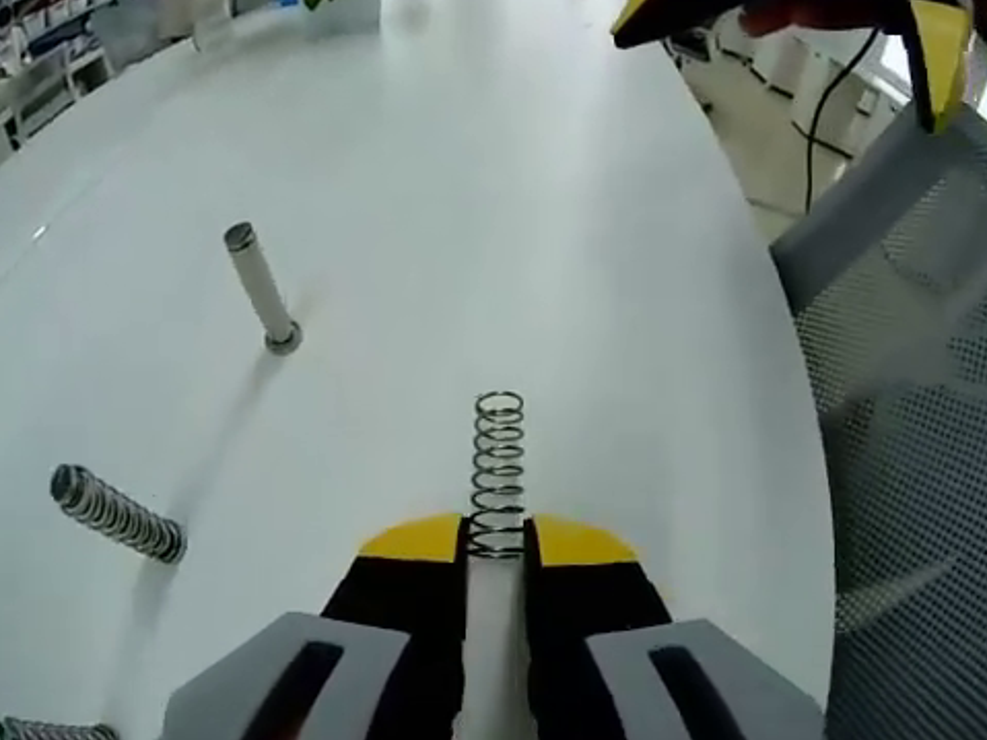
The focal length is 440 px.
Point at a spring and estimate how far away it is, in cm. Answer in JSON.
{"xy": [499, 411], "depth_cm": 15.7}
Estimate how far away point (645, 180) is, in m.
0.28
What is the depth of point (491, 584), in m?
0.12
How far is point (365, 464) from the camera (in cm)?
13.9
